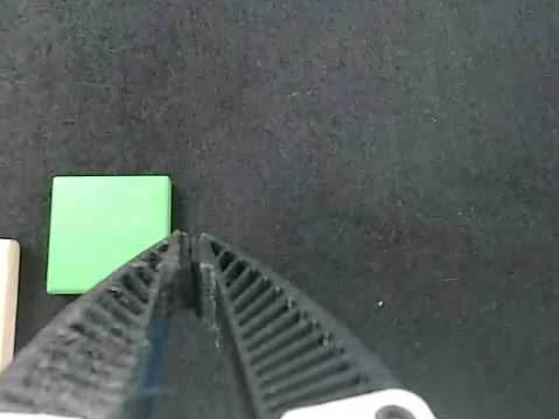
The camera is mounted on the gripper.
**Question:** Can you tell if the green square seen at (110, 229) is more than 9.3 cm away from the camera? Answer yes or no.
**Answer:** yes

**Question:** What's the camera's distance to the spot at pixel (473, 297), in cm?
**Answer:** around 17.3 cm

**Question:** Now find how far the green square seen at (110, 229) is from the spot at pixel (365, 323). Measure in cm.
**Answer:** around 8.3 cm

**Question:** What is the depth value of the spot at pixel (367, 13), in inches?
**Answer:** around 7.2 in

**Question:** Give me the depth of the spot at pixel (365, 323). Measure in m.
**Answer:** around 0.168 m

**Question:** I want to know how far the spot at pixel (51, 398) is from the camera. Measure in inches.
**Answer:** around 3.1 in

